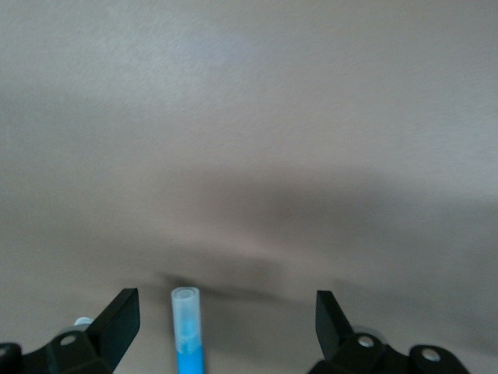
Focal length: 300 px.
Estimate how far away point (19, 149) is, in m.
0.16
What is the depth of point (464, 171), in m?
0.16
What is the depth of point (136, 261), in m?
0.17
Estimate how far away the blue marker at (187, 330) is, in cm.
18.0
